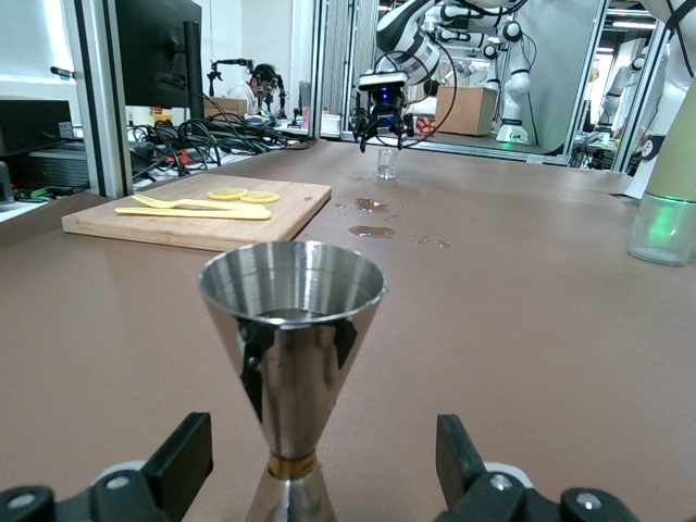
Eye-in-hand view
Q1. The jigger seen at (290, 303) is how far from the camera? Use millimeters. Return JSON.
A1. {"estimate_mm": 125}

Q2. Which side of the fingers is the jigger seen at (290, 303) on, and how far over? Use millimeters. Return JSON. Count right as positive.
A2. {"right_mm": -8}

Q3. Compute the up-down displacement of the jigger seen at (290, 303) from the gripper's pointing axis in the gripper's own frame. Use millimeters. Return JSON. Positive means down.
A3. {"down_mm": -54}

